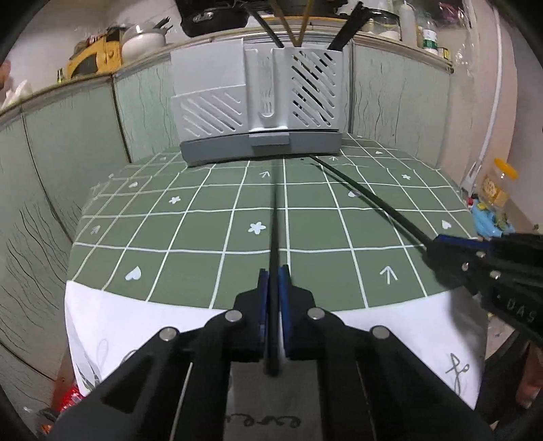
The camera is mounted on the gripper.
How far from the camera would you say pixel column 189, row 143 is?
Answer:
10.3in
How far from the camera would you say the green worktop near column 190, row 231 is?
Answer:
6.8in
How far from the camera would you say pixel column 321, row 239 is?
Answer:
6.2in
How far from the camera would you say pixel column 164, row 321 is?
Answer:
4.2in
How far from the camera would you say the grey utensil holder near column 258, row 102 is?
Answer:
9.7in
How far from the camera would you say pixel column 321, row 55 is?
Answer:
8.0in
